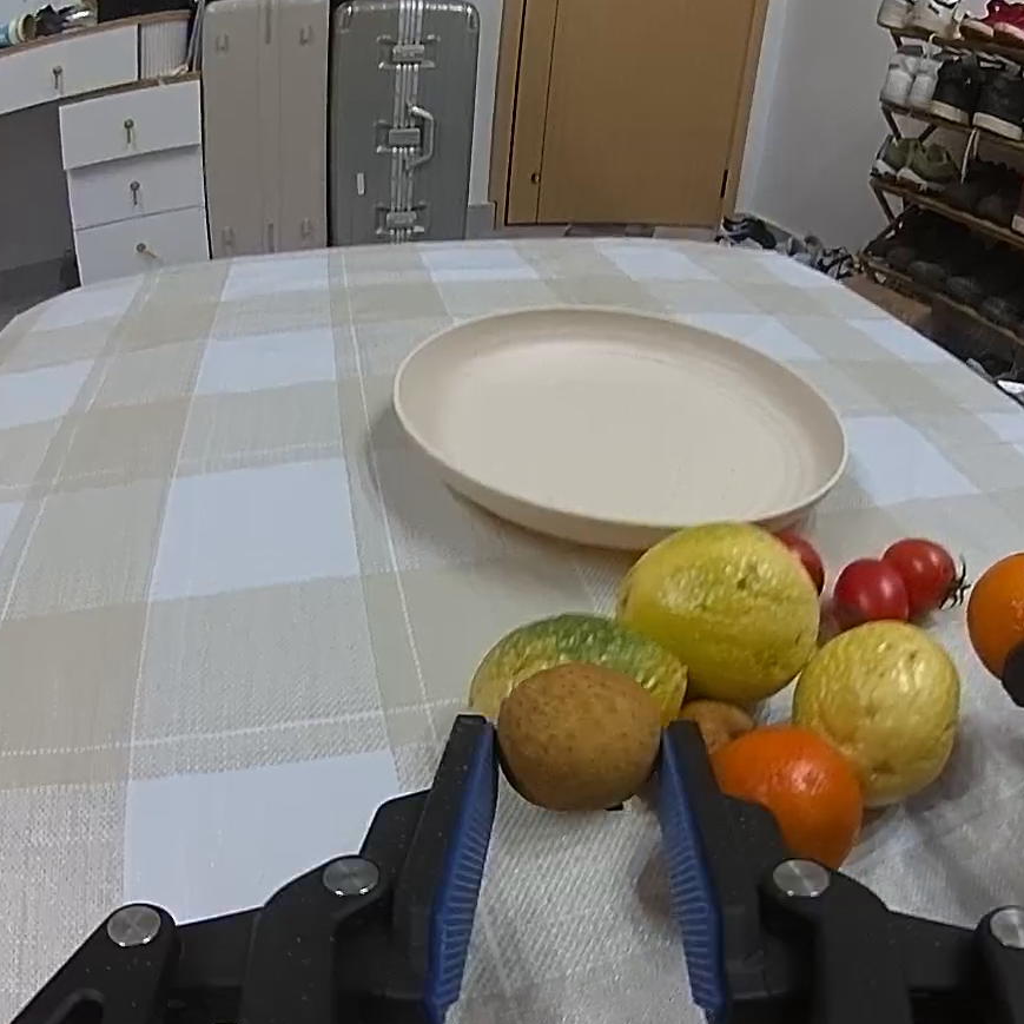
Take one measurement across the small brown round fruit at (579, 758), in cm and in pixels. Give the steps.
Actual size ≈ 2.6 cm
Edge pixels: (579, 664), (579, 810)
Apparent size = 810 − 664 = 146 px
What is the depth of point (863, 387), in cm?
51.1
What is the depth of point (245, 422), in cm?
38.0
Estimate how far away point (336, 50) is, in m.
1.445
